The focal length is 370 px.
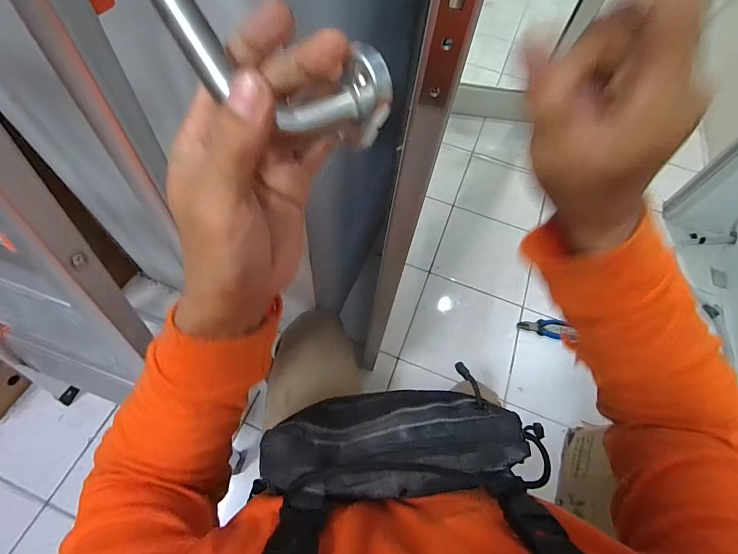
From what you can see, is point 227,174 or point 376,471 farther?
point 376,471

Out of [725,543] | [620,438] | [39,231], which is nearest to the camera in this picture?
[725,543]

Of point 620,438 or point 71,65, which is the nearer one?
point 71,65

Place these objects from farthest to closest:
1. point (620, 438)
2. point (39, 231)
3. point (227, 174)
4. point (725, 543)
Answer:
point (620, 438) → point (39, 231) → point (725, 543) → point (227, 174)

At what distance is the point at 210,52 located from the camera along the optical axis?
0.566ft

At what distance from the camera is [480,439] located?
329 millimetres

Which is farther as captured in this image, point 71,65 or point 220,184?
point 71,65

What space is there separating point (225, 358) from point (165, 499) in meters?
0.123

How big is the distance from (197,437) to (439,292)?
35.14 inches

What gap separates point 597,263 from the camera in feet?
0.784

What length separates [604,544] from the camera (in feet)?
0.796

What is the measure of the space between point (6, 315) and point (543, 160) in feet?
2.183

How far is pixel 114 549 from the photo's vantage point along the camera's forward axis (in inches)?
9.29

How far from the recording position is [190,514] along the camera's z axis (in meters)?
0.275

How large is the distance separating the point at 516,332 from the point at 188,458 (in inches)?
36.87

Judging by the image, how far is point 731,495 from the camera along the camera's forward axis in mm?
234

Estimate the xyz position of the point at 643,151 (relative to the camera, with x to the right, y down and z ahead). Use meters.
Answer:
(0.126, -0.058, 0.169)

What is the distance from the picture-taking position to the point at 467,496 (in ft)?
0.994

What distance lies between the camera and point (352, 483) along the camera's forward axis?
0.946ft

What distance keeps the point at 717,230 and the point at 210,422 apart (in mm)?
1611

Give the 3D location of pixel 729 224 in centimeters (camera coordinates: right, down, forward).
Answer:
(117.6, -17.0, 119.4)

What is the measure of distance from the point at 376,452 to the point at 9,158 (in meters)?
0.336

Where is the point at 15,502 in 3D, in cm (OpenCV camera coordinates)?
(-80.2, 51.2, 83.1)
